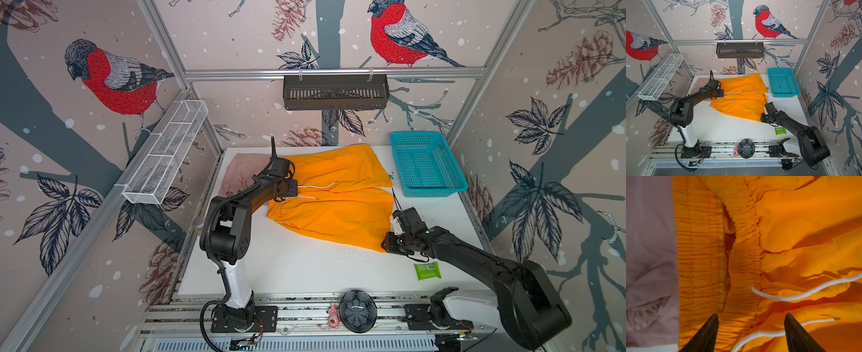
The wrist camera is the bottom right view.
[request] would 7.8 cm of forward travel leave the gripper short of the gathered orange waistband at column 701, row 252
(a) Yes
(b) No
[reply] (b) No
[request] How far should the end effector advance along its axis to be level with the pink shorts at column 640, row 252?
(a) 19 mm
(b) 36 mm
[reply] (b) 36 mm
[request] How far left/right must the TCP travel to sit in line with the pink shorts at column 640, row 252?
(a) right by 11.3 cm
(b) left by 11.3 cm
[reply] (b) left by 11.3 cm
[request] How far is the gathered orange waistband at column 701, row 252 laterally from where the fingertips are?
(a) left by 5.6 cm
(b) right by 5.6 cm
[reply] (a) left by 5.6 cm
